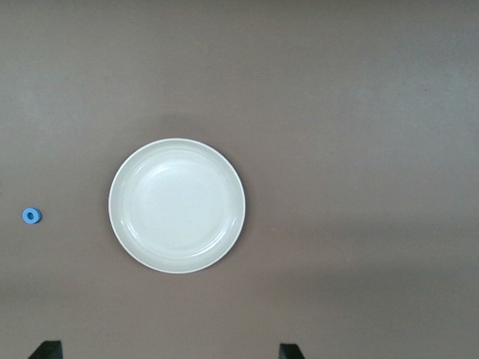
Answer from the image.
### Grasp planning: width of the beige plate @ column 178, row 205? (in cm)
20.2 centimeters wide.

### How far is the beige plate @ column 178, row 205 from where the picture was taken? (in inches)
21.8 inches or so.

